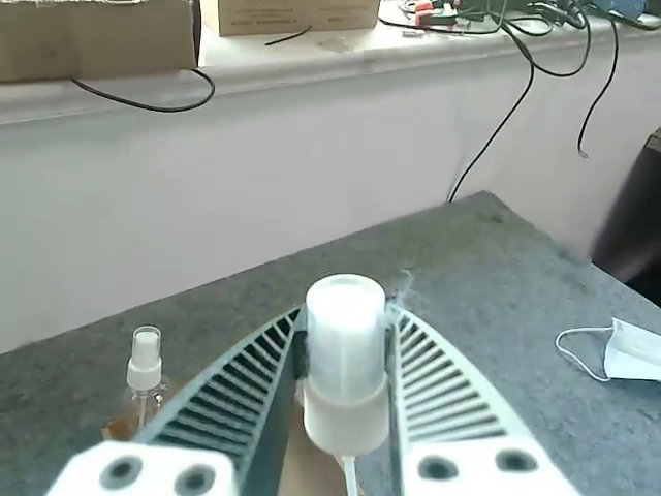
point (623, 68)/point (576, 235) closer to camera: point (623, 68)
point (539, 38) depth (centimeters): 60.3
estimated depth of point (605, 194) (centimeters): 102.5
